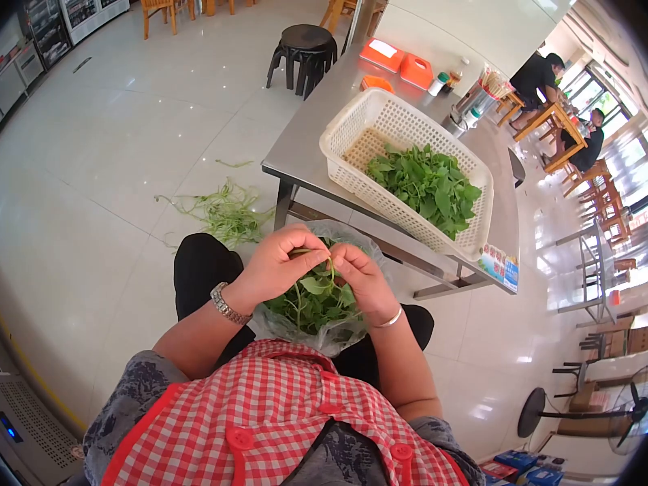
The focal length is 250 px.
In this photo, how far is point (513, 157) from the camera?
1.13 m

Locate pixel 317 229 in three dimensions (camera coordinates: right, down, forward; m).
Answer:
(-0.012, -0.026, 0.500)

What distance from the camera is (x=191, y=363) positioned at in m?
0.28

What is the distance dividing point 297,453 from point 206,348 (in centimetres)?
19.6

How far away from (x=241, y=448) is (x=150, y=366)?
0.493 feet

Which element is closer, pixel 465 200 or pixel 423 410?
pixel 423 410

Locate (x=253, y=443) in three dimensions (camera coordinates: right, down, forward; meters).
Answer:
(-0.056, 0.163, 0.148)

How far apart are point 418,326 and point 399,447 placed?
0.41 m

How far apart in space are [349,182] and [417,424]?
42.8 centimetres

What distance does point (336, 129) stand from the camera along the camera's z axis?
440 millimetres

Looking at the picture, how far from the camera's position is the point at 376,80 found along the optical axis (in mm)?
663

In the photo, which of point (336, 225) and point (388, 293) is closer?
point (388, 293)

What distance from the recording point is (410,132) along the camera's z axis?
56.7 centimetres

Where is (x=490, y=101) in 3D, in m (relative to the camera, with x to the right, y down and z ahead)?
(0.615, -0.521, 0.650)

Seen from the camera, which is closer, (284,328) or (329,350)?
(284,328)

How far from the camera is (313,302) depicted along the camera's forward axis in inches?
22.71

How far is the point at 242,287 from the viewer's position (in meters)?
0.29

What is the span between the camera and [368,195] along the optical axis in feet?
1.58

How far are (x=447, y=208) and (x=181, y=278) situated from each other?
1.907 ft

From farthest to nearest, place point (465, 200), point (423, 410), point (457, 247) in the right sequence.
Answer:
point (465, 200) > point (457, 247) > point (423, 410)

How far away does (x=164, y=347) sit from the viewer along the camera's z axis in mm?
275

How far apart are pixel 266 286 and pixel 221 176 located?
910mm

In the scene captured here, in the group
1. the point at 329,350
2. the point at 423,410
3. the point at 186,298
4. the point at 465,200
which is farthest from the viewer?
the point at 329,350
